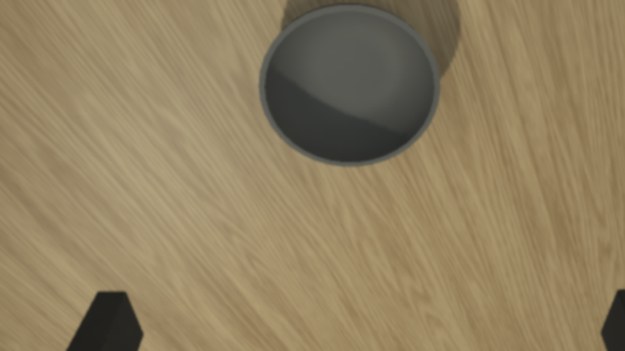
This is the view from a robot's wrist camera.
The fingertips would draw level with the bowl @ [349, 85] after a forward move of 21 cm.
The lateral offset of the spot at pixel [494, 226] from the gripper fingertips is 8 cm to the right.
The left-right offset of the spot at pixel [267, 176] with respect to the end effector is 7 cm to the left.
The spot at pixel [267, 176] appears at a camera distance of 37 cm.
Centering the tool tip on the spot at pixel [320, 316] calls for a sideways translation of 4 cm to the left.
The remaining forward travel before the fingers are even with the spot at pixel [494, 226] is 21 cm.
